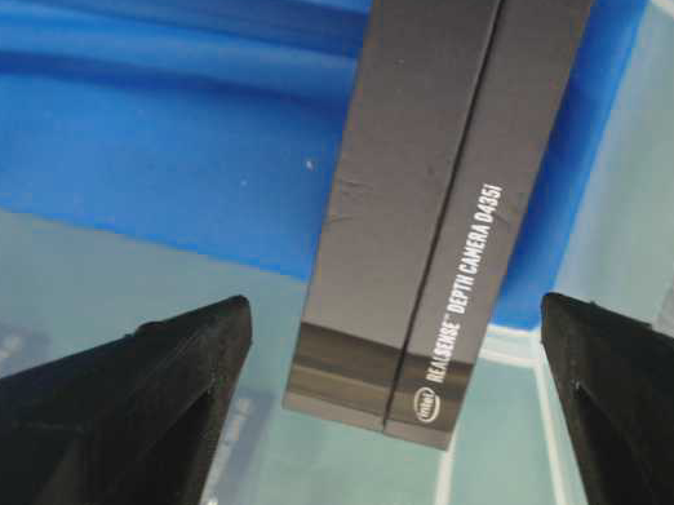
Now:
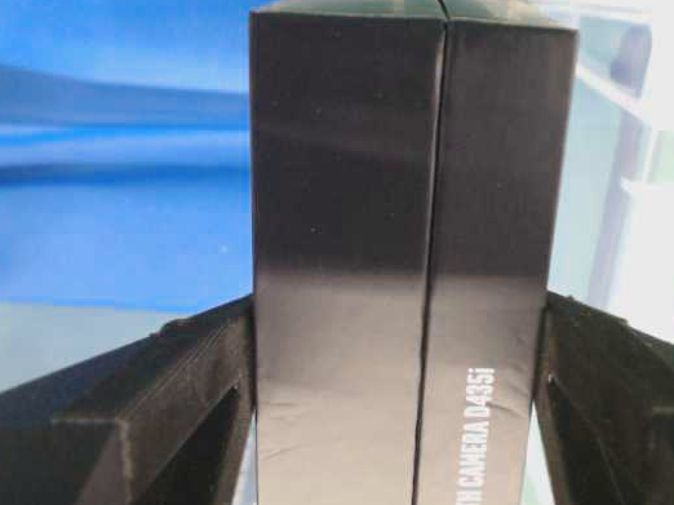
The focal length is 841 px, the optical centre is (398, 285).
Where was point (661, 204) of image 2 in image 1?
out of view
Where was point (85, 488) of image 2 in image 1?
on the gripper
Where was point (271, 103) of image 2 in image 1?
moved
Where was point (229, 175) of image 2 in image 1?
[262, 97]
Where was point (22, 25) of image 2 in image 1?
out of view
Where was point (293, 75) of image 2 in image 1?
out of view
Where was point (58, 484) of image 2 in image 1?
on the gripper
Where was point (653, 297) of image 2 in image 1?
out of view
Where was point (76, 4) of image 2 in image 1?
out of view
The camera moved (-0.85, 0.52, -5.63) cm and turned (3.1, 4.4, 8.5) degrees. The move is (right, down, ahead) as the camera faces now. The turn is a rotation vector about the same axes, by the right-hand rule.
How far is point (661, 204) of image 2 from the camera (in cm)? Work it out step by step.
Same point in image 1: out of view, so can't triangulate
Estimated depth: about 23.1 cm
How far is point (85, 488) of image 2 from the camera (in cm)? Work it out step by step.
Same point in image 1: it moves with the camera, so can't triangulate
Estimated depth: about 8.2 cm
